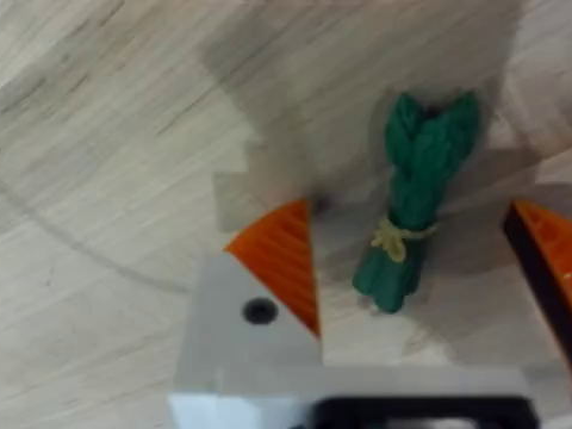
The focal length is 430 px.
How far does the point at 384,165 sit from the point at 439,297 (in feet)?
0.265

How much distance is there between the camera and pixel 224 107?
0.181 m

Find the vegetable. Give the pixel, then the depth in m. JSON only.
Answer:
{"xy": [414, 201], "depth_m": 0.172}

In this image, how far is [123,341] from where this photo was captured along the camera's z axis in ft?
0.819

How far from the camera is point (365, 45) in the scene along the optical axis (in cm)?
16.6

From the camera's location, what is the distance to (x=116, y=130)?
0.618 feet

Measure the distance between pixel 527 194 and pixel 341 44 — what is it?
106 millimetres

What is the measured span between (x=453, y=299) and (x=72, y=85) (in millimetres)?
202

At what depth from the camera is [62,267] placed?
0.744ft

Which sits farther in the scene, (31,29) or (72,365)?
(72,365)

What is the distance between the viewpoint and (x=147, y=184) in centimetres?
20.0

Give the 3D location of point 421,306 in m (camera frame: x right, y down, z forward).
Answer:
(0.071, 0.048, 0.224)

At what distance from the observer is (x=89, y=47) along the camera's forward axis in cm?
17.2

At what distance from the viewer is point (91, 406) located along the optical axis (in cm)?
27.8

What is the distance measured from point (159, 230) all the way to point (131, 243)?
17 millimetres

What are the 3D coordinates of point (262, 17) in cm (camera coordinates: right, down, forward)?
(-0.9, -7.4, 16.4)

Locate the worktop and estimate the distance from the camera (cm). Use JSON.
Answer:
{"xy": [69, 179], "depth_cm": 20.2}

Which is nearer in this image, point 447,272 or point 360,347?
point 447,272
